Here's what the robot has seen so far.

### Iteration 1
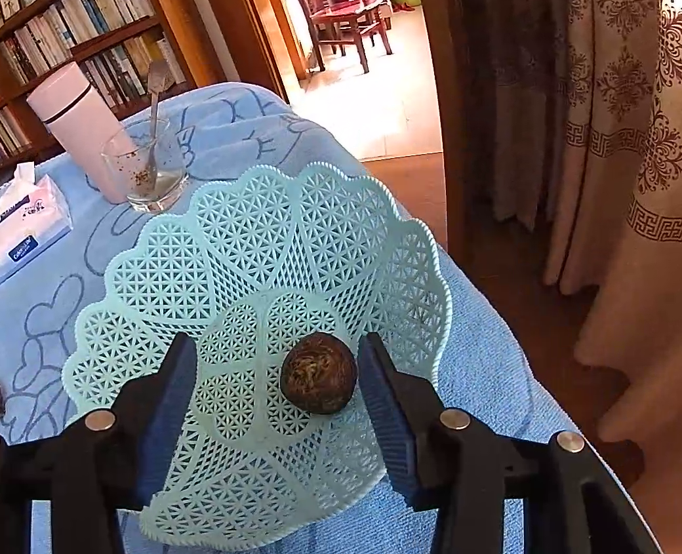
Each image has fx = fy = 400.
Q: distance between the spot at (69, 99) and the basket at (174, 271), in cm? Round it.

about 21 cm


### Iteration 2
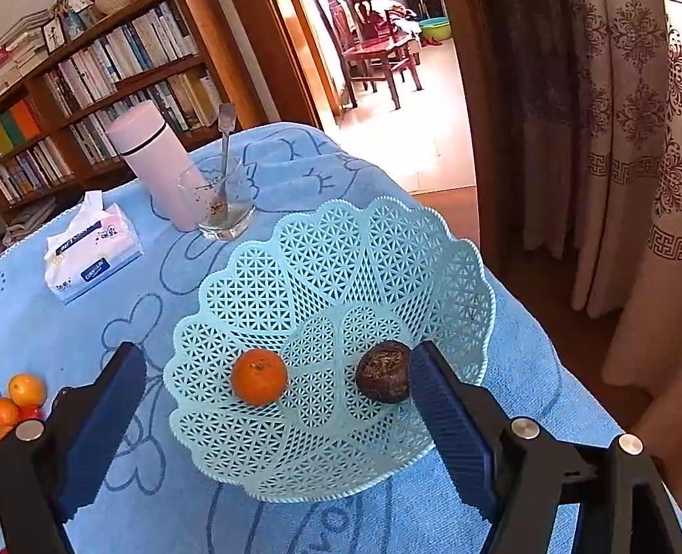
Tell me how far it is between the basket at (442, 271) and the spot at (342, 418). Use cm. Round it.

about 11 cm

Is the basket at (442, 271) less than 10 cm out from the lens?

nope

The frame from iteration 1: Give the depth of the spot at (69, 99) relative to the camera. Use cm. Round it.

about 29 cm

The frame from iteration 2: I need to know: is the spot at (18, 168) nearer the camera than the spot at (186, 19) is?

nope

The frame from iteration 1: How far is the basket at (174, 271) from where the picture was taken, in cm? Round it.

about 26 cm

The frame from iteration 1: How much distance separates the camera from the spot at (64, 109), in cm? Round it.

about 29 cm

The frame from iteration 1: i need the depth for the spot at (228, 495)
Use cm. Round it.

about 17 cm

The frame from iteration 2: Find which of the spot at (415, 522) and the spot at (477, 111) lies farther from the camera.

the spot at (477, 111)

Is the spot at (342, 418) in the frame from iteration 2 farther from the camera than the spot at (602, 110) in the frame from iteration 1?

nope

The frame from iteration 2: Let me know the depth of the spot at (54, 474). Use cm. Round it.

about 6 cm

